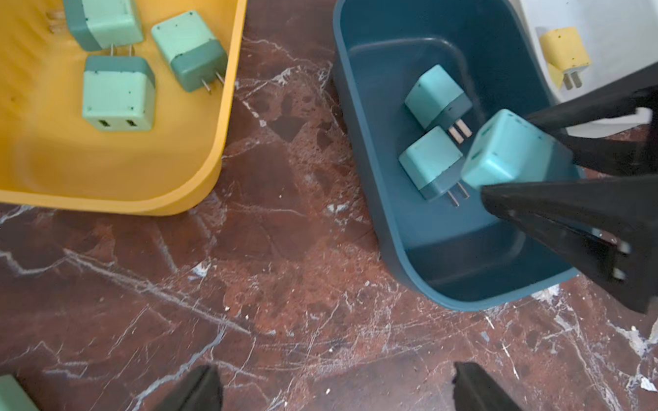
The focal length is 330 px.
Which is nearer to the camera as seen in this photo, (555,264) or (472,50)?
(555,264)

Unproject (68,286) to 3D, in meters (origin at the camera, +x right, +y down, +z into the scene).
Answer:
(-0.176, 0.051, 0.230)

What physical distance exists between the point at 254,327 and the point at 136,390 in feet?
0.265

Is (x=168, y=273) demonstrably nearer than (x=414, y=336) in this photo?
Yes

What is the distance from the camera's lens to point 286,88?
0.959 feet

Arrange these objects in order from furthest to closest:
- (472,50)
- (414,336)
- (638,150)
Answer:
(472,50) → (414,336) → (638,150)

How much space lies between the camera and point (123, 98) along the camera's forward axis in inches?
9.22

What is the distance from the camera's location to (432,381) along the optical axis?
0.258 metres

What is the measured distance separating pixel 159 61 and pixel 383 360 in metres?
0.287

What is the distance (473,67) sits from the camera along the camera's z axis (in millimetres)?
320

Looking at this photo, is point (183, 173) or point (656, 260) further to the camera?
point (183, 173)

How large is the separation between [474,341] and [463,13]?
272 mm

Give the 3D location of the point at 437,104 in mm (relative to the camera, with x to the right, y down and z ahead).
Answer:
(90, -79, 271)

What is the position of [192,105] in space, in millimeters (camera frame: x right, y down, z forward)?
(-111, -77, 268)

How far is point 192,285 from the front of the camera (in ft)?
0.798

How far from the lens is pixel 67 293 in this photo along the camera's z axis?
22.9cm

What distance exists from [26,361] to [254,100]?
229 millimetres

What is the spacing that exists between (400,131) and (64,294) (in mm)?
280

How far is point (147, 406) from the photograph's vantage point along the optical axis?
22.3 centimetres

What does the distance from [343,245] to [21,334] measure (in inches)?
8.71

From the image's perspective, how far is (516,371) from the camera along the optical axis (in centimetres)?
27.1

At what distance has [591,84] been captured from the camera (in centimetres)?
35.5

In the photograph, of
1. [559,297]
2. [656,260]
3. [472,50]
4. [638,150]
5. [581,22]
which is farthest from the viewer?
[581,22]
